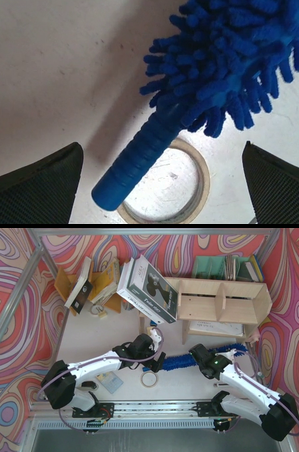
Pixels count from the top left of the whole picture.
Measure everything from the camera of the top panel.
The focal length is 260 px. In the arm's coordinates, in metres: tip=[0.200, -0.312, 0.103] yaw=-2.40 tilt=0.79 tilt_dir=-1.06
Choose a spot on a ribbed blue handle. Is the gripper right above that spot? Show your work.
Ribbed blue handle: at (138, 165)
Going straight down, the gripper lands at: (151, 138)
Gap right in the image ≈ -0.009 m
Gap up in the image ≈ -0.019 m
Image right, in the arm's axes = (cos(yaw), sin(yaw)) = (cos(-2.40), sin(-2.40)) = (-0.737, -0.675)
Image up, in the arm's axes = (-sin(yaw), cos(yaw)) = (0.675, -0.737)
Move = gap right × image right + gap up × image up = -0.009 × (-0.737, -0.675) + (-0.019) × (0.675, -0.737) = (-0.006, 0.020) m
New position = tip + move = (0.200, -0.312) + (-0.006, 0.020) = (0.194, -0.292) m
Distance to move = √((-0.006)² + 0.020²) = 0.021 m
Lined up (within 0.02 m)? 0.021 ≥ 0.02, so no
